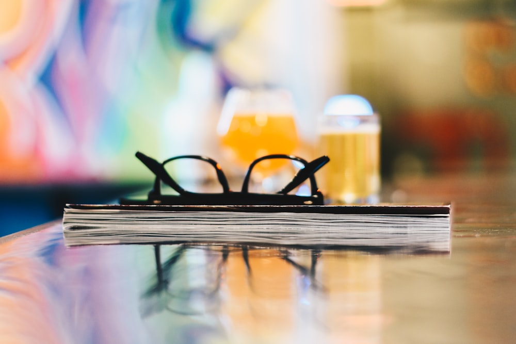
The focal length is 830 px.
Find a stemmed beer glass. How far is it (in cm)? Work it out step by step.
Location: (258, 131)
Endpoints: (253, 89), (264, 190)
Size in pixels = √((264 − 253)² + (190 − 89)²) = 102 px
True size ≈ 12.1 cm
Distance = focal length × true size / size in pixels = 830 × 12.1 / 102 = 98.5 cm
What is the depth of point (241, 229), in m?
0.586
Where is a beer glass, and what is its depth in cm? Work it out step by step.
Location: (349, 150)
Endpoints: (346, 95), (352, 202)
Size in pixels = √((352 − 346)² + (202 − 95)²) = 107 px
True size ≈ 10.9 cm
Distance = focal length × true size / size in pixels = 830 × 10.9 / 107 = 84.6 cm
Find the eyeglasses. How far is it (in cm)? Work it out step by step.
Location: (225, 189)
Endpoints: (120, 199), (317, 185)
Size in pixels = √((317 − 120)² + (199 − 185)²) = 197 px
True size ≈ 14.8 cm
Distance = focal length × true size / size in pixels = 830 × 14.8 / 197 = 62.4 cm
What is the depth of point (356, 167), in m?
0.834
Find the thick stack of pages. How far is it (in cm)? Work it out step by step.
Location: (261, 226)
Endpoints: (63, 223), (450, 226)
Size in pixels = √((450 − 63)² + (226 − 223)²) = 387 px
True size ≈ 27.3 cm
Distance = focal length × true size / size in pixels = 830 × 27.3 / 387 = 58.6 cm
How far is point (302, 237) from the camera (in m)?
0.575
